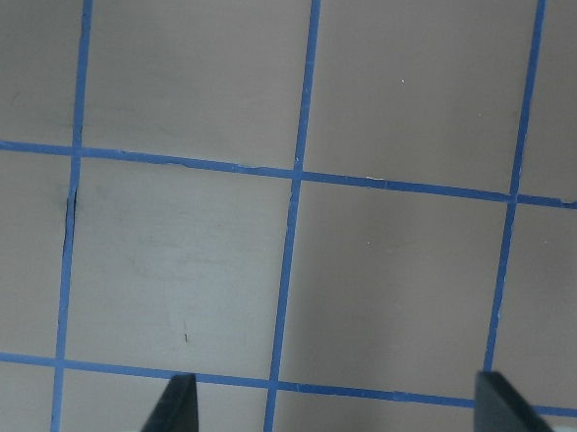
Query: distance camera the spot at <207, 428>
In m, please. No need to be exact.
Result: About 0.52 m
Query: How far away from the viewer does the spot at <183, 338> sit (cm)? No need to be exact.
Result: About 51 cm
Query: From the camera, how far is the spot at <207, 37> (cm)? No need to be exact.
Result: About 49 cm
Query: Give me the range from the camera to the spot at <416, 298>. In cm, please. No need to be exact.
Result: About 51 cm
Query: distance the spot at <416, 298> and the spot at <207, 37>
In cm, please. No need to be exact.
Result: About 36 cm
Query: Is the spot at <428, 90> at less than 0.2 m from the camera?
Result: No
